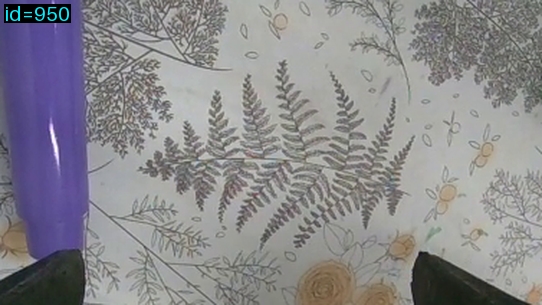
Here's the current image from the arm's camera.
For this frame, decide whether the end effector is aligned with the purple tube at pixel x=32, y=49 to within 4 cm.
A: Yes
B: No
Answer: B
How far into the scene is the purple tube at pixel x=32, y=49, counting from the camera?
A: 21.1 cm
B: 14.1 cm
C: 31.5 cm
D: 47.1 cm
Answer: A
